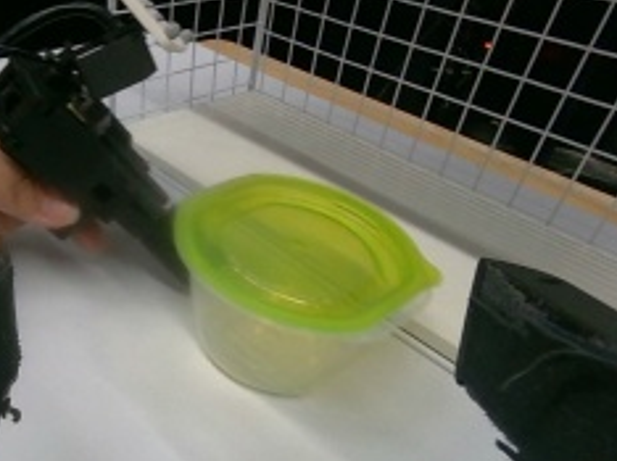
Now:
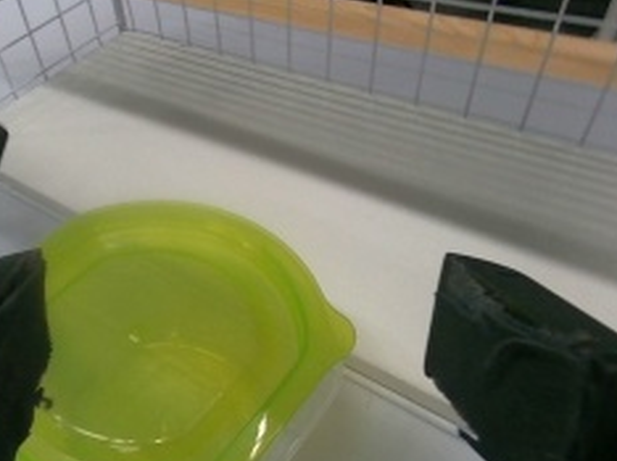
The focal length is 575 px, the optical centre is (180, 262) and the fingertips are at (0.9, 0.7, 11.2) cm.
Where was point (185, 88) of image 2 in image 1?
[298, 138]
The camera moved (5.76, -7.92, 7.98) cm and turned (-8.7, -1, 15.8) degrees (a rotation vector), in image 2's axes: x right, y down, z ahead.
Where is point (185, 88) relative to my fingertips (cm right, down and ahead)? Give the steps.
In image 1: (298, 138)
Lens distortion: small
Without the rotation = (298, 138) rotated by (8.7, 1, -15.8) degrees = (262, 12)
Shift in x = 262 - 185 = 77 px
Pixels from centre = 262 - 180 = 82 px
Depth = (focal length * move right - pixels from centre * move ahead) / shift = (575 * 5.76 - 82 * 7.98) / 77 = (3312 - 654.36) / 77 = 2657.64 / 77 = 34.5 cm
Right of the camera = (x - centre x) * depth / focal length = (185 - 180) * 34.5 / 575 = 0.3 cm
Down from the camera = (y - centre y) * depth / focal length = (88 - 262) * 34.5 / 575 = -10.4 cm
Offset = (right, down, depth) - fingertips = (0.3, -10.4, 34.5) - (0.9, 0.7, 11.2) = (-0.6, -11.1, 23.3) cm
Between the fingers? no
